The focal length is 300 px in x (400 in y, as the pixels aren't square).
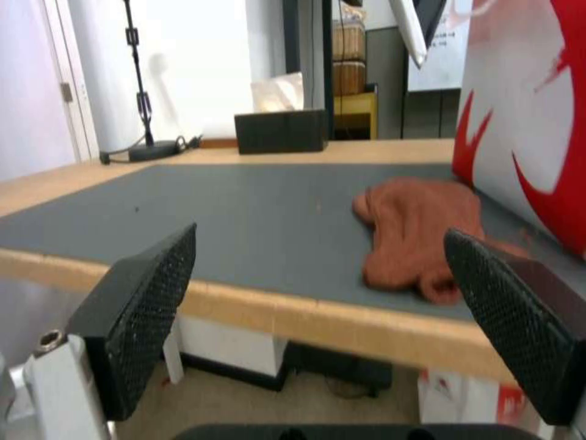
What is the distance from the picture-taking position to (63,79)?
943 millimetres

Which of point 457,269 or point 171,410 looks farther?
point 171,410

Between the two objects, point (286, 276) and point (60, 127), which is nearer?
point (286, 276)

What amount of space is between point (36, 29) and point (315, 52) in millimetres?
998

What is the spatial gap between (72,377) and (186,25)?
1035mm

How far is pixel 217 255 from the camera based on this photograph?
1.024 feet

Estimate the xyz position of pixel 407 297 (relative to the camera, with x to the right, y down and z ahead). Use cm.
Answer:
(8.8, 4.4, 22.7)

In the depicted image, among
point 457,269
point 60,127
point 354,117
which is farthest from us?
point 354,117

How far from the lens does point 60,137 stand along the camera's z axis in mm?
937

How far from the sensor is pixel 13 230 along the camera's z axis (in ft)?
1.40

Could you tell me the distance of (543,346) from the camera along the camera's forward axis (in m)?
0.07

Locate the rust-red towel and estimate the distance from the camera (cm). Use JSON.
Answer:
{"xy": [420, 239], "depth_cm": 24.2}

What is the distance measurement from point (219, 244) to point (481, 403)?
2.774ft

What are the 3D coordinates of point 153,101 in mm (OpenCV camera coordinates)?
(-493, -320, 1042)

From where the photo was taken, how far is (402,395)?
1.08 meters

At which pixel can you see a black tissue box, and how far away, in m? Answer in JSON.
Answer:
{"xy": [281, 129], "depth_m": 0.749}

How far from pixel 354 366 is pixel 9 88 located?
1.28 meters

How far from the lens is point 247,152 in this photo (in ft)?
2.59

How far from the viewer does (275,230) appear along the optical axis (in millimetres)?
354
